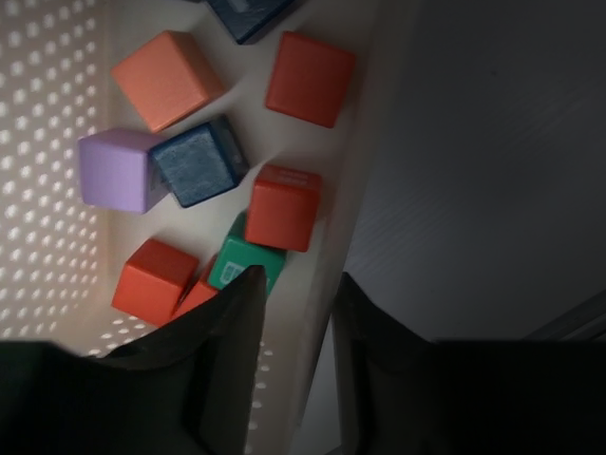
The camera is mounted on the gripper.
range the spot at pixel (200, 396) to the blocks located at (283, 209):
0.115 meters.
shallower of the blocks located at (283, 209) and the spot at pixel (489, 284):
The blocks located at (283, 209).
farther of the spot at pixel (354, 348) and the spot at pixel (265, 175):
The spot at pixel (265, 175).
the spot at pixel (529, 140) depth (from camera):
0.194 meters.
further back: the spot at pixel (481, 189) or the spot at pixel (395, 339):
The spot at pixel (481, 189).
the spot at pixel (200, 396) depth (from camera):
0.066 meters.
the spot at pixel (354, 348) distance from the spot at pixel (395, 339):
0.009 meters.
